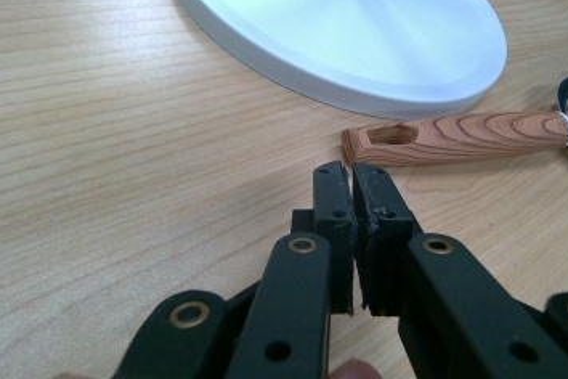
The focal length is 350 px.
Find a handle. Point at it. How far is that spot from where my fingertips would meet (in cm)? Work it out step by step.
Where the fingertips would meet: pixel (344, 192), depth: about 11.2 cm
Handle: pixel (456, 138), depth: about 14.9 cm
Ahead = object depth - fingertip depth = 14.9 - 11.2 = 3.7 cm
Right of the fingertips: about 5.1 cm
Down from the fingertips: about -2.2 cm
Total distance = sqrt(ahead^2 + right^2 + down^2) = sqrt(3.7^2 + 5.1^2 + (-2.2)^2) = 6.7 cm
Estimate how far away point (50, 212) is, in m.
0.099
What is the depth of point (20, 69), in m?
0.119
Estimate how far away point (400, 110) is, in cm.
16.0
